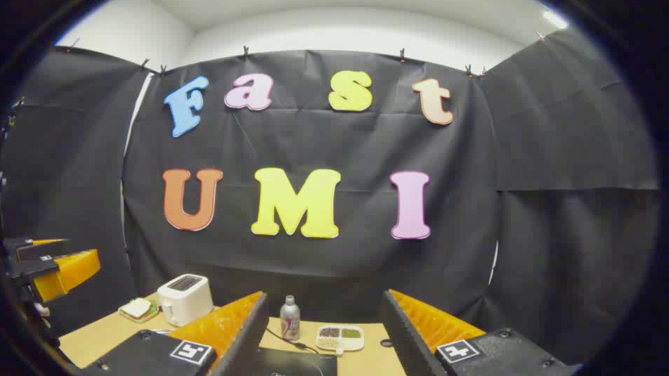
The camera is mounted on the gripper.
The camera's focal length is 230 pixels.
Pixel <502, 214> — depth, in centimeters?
84.8cm.

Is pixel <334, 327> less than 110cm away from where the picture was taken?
Yes.

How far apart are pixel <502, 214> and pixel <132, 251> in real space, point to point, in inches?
74.6in.

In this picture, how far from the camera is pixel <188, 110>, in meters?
0.989m.

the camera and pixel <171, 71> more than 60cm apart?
Yes.

